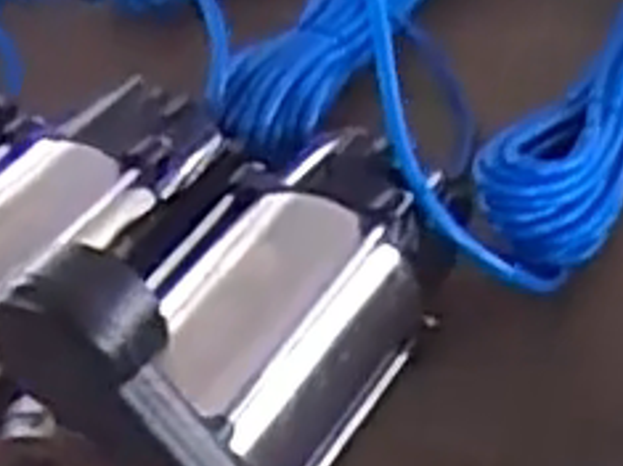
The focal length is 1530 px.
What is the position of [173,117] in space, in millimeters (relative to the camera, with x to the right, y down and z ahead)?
(-61, -52, 708)

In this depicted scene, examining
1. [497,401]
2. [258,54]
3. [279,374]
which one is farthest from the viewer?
[258,54]

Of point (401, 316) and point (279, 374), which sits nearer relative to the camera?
point (279, 374)

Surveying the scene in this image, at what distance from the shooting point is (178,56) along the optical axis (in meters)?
0.98

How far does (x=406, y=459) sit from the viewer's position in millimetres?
660

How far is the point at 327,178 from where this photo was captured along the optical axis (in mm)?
694

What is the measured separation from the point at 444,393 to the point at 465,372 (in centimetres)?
1.5

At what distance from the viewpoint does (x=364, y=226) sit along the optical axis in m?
0.65

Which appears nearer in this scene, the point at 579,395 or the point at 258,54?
the point at 579,395

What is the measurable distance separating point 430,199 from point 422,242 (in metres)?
0.02

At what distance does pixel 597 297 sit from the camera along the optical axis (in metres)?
0.71

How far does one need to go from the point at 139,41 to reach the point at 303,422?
1.430 ft

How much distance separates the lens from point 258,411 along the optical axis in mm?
591

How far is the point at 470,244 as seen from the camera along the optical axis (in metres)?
0.69

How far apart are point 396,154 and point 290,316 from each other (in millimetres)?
103

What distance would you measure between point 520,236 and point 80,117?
20.9 centimetres

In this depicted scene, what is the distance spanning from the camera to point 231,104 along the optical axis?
2.722 ft

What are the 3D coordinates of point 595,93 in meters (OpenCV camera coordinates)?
(0.138, -0.068, 0.736)

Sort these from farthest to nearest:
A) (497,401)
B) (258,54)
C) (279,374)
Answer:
(258,54) > (497,401) > (279,374)

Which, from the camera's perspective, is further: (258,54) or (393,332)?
(258,54)

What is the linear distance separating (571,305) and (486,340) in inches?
1.84

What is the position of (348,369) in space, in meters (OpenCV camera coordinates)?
(0.016, 0.058, 0.651)

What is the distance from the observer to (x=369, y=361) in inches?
26.26
